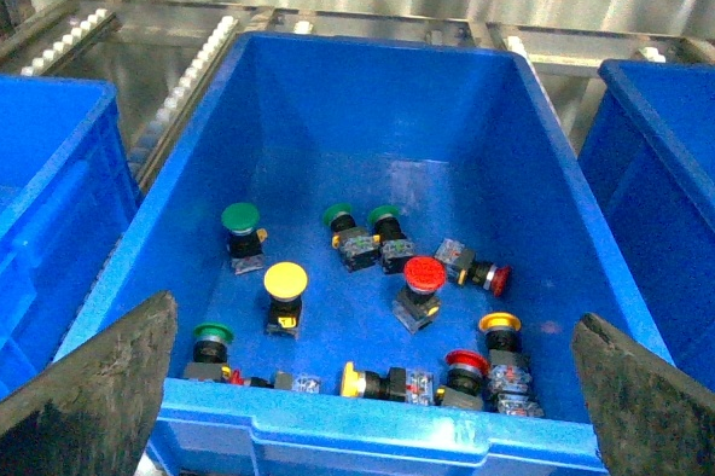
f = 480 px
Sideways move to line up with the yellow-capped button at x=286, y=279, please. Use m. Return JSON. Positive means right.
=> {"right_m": -0.047}
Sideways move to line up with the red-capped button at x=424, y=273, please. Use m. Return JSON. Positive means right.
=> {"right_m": 0.082}
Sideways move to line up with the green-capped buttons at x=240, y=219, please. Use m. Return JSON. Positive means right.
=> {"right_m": -0.101}
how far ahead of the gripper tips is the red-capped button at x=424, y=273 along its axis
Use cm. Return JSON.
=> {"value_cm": 28.6}
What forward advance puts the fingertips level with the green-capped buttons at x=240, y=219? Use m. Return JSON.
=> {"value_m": 0.361}
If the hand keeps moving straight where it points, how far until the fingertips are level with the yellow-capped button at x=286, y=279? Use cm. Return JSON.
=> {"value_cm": 28.2}
